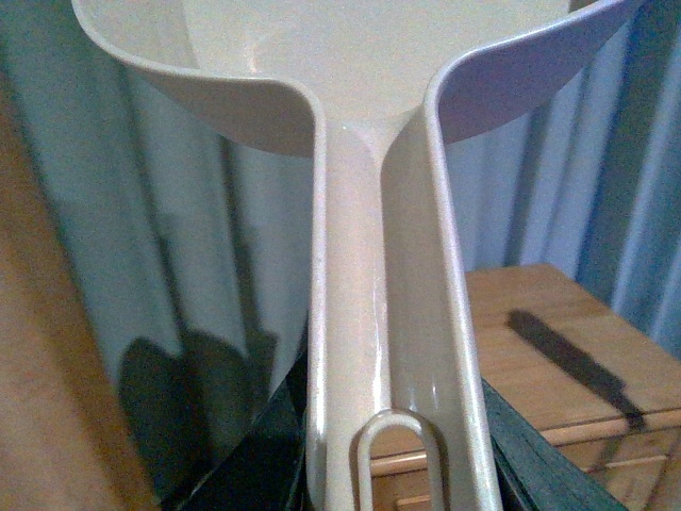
The surface at (412,180) has a depth from the camera of ten centimetres.
In camera coordinates, the beige dustpan @ (383,161) has a depth of eleven centimetres.
The real-world distance between the surface at (412,180) and the beige dustpan @ (383,161) is approximately two centimetres.
The range from the camera to the surface at (164,145) is fifty-nine centimetres.
From the camera's viewpoint, the farther of the surface at (532,270) and the surface at (452,260) is the surface at (532,270).
As far as I can tell, the surface at (120,102) is sixty-four centimetres from the camera.
For the surface at (57,82) versus the surface at (325,323), the deeper object is the surface at (57,82).
The vector from the surface at (57,82) to the surface at (164,145) has a length of fifteen centimetres.
